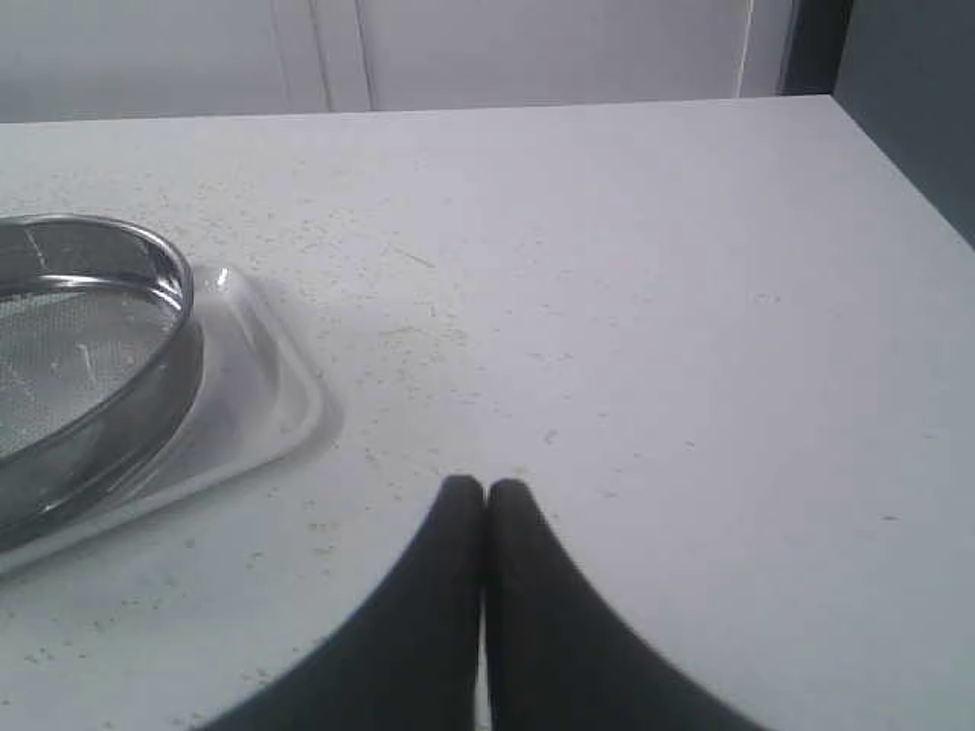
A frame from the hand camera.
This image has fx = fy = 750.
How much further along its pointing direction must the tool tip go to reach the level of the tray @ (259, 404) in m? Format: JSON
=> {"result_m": 0.243}
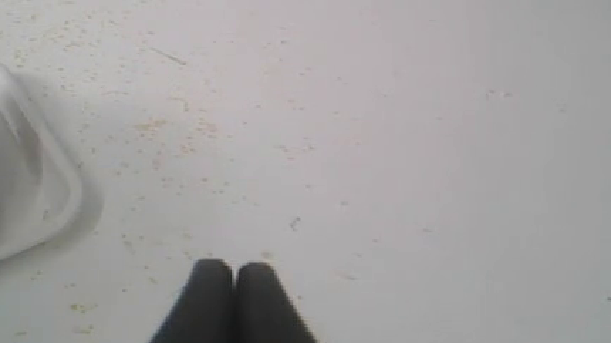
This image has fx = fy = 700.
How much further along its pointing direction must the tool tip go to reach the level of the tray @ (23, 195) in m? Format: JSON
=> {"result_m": 0.240}
